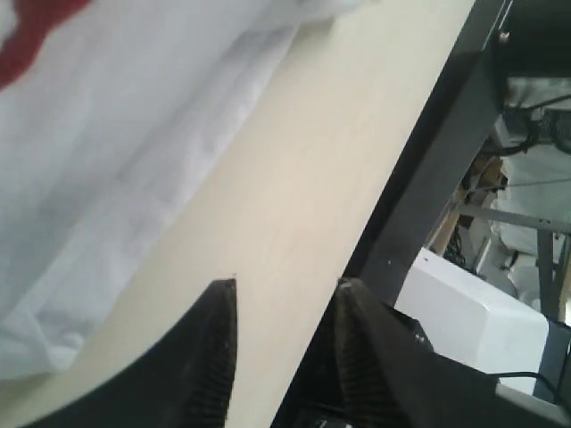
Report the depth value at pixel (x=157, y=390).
approximately 6.8 centimeters
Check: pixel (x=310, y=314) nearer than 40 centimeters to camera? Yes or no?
yes
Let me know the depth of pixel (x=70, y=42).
approximately 13.4 centimeters
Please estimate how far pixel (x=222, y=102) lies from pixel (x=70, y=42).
approximately 6.3 centimeters
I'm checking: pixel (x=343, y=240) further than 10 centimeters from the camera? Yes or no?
yes
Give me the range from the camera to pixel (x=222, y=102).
approximately 18.3 centimeters
